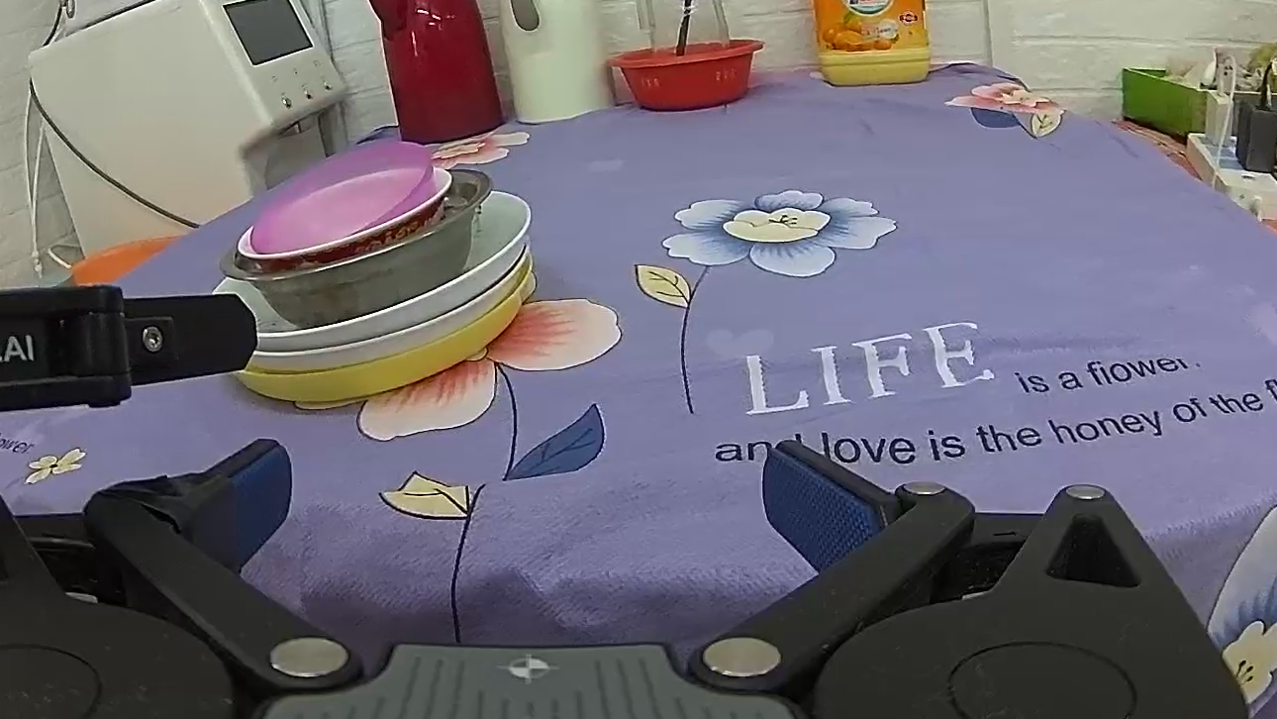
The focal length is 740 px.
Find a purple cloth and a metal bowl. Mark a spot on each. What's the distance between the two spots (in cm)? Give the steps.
Purple cloth: pixel (979, 293), depth ≈ 29.1 cm
Metal bowl: pixel (374, 280), depth ≈ 31.1 cm
Difference in the image plane ≈ 27.0 cm
Depth difference = 31.1 - 29.1 = 2.0 cm
Straight-line distance = sqrt(difference in the image plane^2 + depth difference^2) = sqrt(27.0^2 + 2.0^2) = 27.1 cm
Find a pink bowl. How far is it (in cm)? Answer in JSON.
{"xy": [391, 177], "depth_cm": 37.8}
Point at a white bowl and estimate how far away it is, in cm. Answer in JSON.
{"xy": [507, 218], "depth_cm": 35.9}
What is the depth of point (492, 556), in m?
0.206
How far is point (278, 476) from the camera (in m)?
0.118
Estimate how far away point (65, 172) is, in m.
0.991
